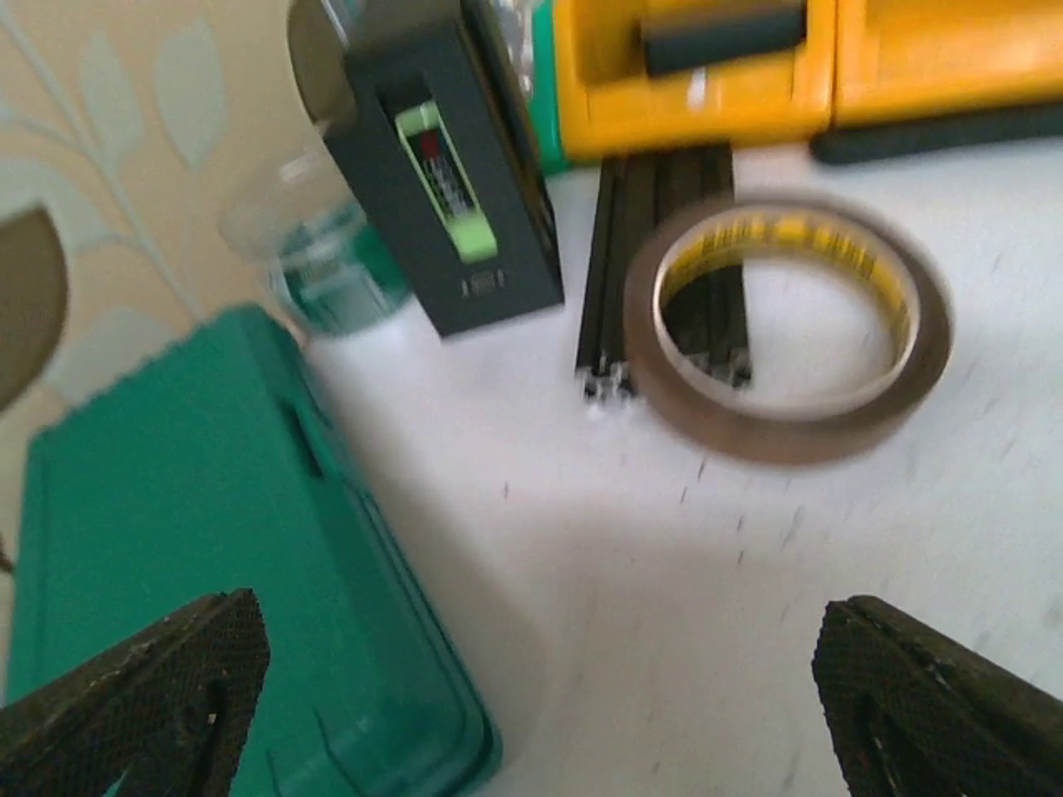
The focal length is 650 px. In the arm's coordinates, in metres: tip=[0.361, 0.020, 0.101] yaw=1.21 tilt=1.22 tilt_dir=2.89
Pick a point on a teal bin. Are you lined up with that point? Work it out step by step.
Teal bin: pixel (205, 477)
Going straight down, the gripper lands at: (662, 785)
Offset right in the picture: about -0.134 m
Offset up in the picture: about 0.089 m
Picture right, in the arm's axes = (cos(yaw), sin(yaw)) = (cos(1.21), sin(1.21)) = (0.353, 0.936)
Picture up, in the arm's axes = (-sin(yaw), cos(yaw)) = (-0.936, 0.353)
Move = offset right * picture right + offset up * picture up = -0.134 * (0.353, 0.936) + 0.089 * (-0.936, 0.353) = (-0.131, -0.094) m
Goal = tip + move = (0.361, 0.020) + (-0.131, -0.094) = (0.230, -0.074) m
Distance to move = sqrt((-0.131)^2 + (-0.094)^2) = 0.161 m
Lined up (within 0.02 m)? 0.161 >= 0.02, so no
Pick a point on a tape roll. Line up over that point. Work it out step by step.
Tape roll: pixel (715, 233)
Going straight down, the gripper lands at: (662, 785)
Offset right in the picture: about 0.046 m
Offset up in the picture: about 0.158 m
Picture right, in the arm's axes = (cos(yaw), sin(yaw)) = (cos(1.21), sin(1.21)) = (0.353, 0.936)
Picture up, in the arm's axes = (-sin(yaw), cos(yaw)) = (-0.936, 0.353)
Move = offset right * picture right + offset up * picture up = 0.046 * (0.353, 0.936) + 0.158 * (-0.936, 0.353) = (-0.132, 0.099) m
Goal = tip + move = (0.361, 0.020) + (-0.132, 0.099) = (0.229, 0.119) m
Distance to move = sqrt((-0.132)^2 + 0.099^2) = 0.165 m
Lined up before moving (within 0.02 m)? 0.165 >= 0.02, so no
